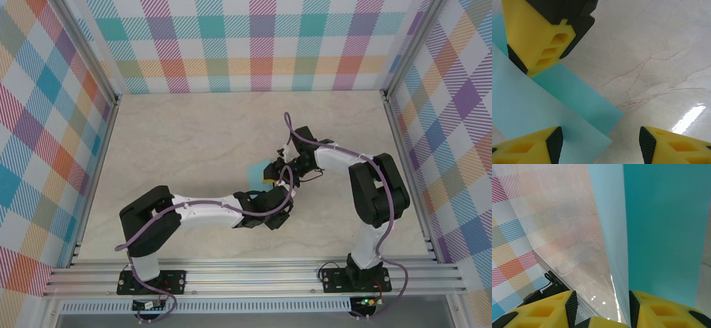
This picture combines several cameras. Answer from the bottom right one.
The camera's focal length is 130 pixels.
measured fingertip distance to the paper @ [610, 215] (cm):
8
